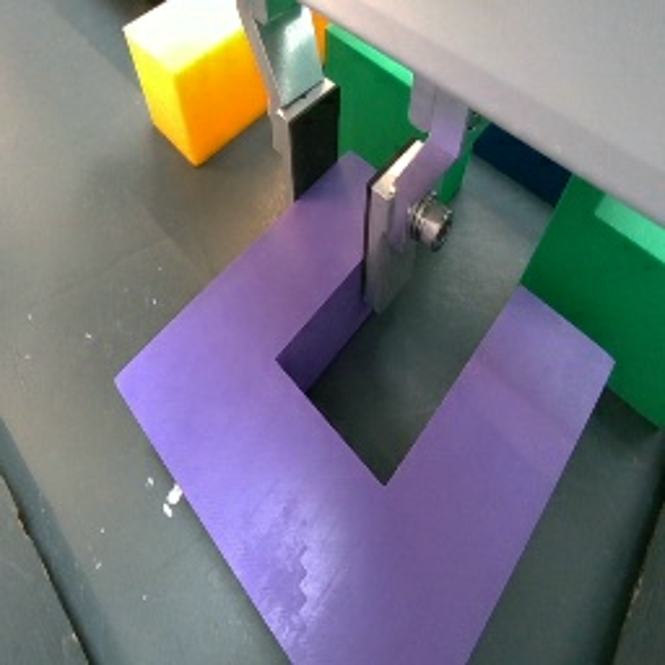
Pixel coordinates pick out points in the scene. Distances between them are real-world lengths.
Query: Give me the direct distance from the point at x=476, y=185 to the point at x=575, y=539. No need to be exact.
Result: 5 inches
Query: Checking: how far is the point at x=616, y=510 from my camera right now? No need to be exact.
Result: 5 inches
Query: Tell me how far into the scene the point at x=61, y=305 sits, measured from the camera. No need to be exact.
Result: 6 inches
